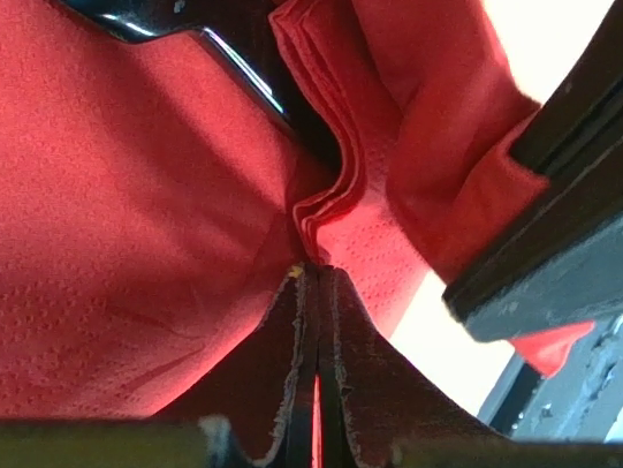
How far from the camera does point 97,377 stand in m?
0.127

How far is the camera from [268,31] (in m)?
0.122

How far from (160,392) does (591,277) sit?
8.0cm

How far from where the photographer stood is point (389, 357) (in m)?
0.099

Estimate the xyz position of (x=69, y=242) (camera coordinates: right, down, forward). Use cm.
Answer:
(-3.7, 0.1, 11.4)

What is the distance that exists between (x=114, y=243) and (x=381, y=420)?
0.060 metres

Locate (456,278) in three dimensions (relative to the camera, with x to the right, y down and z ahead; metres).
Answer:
(0.021, 0.006, 0.106)

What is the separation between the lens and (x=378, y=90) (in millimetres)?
135

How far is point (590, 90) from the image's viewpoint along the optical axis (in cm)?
8.4

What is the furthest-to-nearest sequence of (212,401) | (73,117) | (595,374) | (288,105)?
(595,374)
(288,105)
(73,117)
(212,401)

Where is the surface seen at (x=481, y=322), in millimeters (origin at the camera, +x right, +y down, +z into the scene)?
(24, 12, 104)

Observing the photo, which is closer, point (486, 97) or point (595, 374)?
point (486, 97)

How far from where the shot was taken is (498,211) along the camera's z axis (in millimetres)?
98

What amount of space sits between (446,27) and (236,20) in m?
0.033

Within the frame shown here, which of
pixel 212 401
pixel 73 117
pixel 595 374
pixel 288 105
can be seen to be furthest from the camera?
pixel 595 374

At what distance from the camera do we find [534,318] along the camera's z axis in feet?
0.341

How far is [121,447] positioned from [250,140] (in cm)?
10.1

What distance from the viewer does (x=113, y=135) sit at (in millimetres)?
112

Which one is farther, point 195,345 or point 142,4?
point 195,345

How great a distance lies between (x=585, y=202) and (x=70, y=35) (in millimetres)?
70

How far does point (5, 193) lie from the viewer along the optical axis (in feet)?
0.339

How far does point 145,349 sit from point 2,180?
0.042 m

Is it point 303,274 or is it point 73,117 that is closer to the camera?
point 73,117
